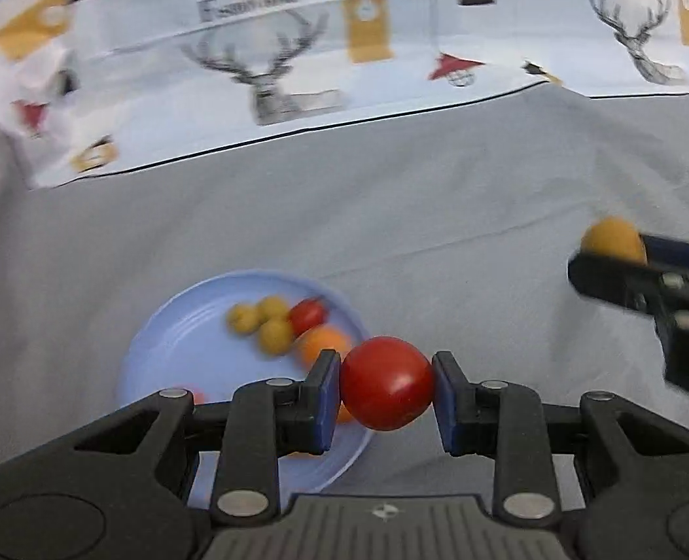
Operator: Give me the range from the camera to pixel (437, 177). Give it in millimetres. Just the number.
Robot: 492
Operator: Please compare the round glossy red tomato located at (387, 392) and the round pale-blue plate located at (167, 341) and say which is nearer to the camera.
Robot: round glossy red tomato
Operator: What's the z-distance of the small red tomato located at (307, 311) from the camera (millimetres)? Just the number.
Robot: 370
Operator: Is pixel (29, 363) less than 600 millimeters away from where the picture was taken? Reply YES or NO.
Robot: YES.
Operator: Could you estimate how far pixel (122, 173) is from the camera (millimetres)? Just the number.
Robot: 508
